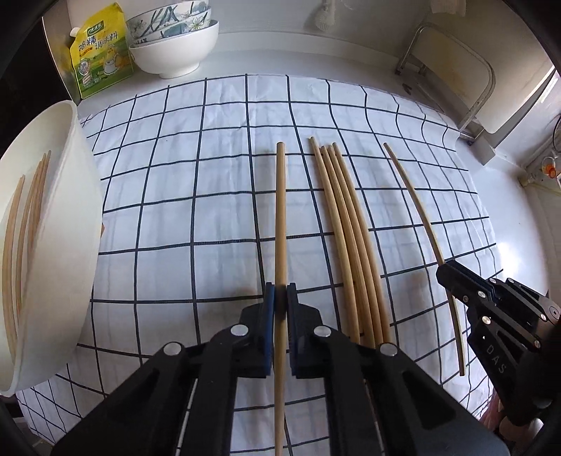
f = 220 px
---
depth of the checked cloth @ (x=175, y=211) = 152 mm.
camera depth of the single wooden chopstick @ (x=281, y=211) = 149 mm.
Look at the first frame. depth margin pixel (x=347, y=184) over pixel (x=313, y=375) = 110 mm.
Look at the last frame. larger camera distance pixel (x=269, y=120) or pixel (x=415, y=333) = Pixel (x=269, y=120).
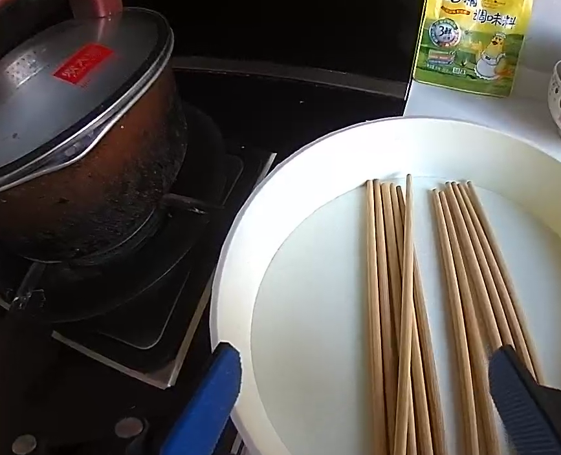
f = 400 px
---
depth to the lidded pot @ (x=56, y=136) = 181 mm.
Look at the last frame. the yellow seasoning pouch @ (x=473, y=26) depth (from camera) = 379 mm.
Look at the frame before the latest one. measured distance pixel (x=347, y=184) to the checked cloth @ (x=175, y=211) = 144 mm.
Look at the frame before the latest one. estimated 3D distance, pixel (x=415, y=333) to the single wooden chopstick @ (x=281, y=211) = 148 mm.
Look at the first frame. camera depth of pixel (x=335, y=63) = 292 mm.
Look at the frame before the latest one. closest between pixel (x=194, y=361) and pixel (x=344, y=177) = Pixel (x=194, y=361).
